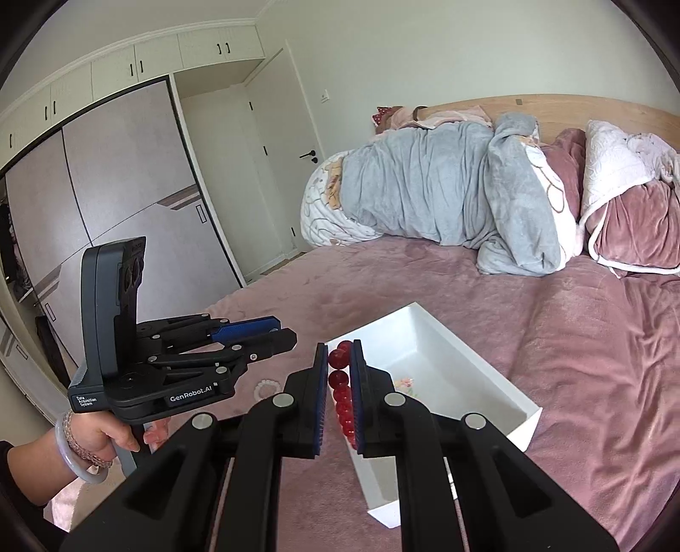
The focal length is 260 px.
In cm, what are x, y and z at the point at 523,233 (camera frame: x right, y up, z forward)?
(43.3, 11.5, 49.8)

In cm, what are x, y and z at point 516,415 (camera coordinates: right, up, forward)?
(18.3, -13.7, 19.9)

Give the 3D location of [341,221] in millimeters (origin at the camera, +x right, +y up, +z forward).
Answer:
(8, 241, 1017)

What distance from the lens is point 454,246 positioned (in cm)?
83.1

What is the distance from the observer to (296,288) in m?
0.840

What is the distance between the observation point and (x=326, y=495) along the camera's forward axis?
10.22 inches

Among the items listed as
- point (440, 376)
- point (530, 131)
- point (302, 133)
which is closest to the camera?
point (440, 376)

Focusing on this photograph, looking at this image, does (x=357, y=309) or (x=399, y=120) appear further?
(x=399, y=120)

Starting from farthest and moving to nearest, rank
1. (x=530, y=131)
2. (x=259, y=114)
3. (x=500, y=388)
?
(x=259, y=114) > (x=530, y=131) > (x=500, y=388)

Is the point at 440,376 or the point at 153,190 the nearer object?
the point at 440,376

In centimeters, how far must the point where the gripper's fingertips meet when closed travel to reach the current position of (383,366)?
36.7

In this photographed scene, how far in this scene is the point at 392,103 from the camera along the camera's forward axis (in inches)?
49.77

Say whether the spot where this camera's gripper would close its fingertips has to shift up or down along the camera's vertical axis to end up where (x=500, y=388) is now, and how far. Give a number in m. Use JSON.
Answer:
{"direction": "down", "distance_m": 0.077}

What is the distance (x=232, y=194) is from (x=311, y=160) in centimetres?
89.2

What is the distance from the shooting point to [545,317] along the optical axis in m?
0.369

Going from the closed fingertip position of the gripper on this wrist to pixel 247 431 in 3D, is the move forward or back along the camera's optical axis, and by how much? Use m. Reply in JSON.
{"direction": "back", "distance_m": 0.068}

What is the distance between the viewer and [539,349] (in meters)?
0.325

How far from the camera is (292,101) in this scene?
5.918 ft

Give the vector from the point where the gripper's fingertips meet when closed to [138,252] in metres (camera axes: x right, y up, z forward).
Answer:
(-0.148, 0.059, 0.020)

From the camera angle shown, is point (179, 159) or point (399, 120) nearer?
point (399, 120)

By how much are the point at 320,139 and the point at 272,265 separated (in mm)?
1466

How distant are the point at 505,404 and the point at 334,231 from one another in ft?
3.047

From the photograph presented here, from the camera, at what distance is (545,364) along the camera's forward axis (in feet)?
0.975

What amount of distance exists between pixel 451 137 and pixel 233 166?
7.325 ft

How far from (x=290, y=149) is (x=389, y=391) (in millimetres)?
2471

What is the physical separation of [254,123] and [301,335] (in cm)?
260.4

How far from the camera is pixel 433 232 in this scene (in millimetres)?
850
